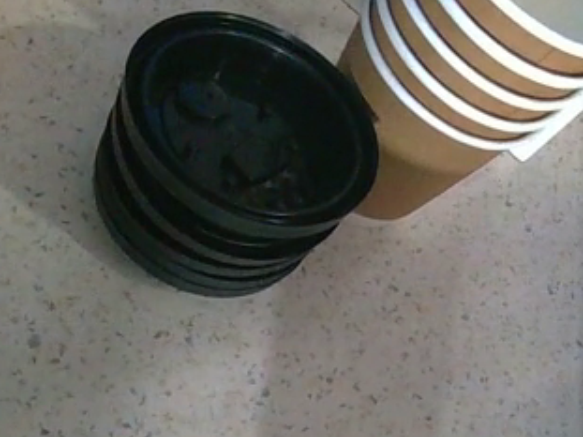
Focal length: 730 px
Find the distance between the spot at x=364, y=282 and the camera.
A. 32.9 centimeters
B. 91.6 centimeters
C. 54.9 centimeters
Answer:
A
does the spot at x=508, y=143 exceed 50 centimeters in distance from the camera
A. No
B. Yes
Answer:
A
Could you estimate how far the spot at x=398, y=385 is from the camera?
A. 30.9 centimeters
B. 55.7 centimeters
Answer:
A
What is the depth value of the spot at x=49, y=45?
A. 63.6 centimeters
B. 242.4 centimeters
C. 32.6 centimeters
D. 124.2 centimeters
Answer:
C
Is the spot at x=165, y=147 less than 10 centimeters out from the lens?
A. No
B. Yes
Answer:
A
